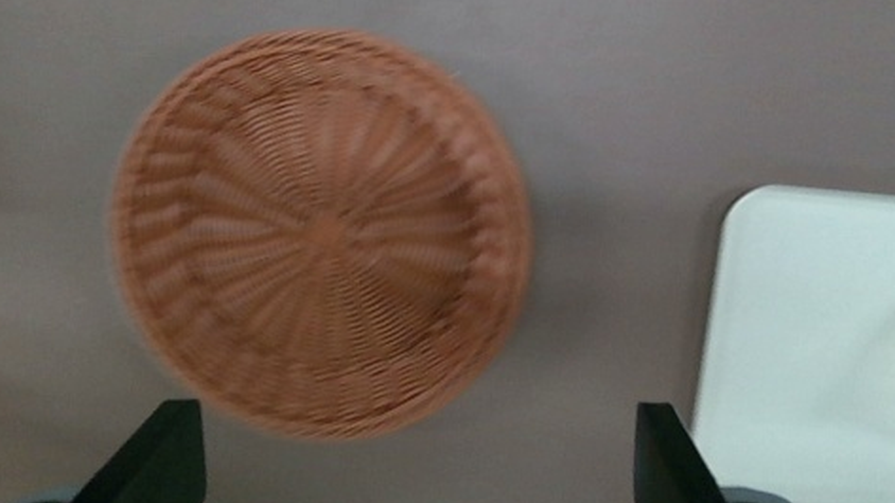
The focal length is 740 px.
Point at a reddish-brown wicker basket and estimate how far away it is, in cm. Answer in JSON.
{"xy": [320, 212], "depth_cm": 55.1}
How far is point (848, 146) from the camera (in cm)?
55.5
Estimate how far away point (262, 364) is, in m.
0.557
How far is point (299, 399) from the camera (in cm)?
54.6
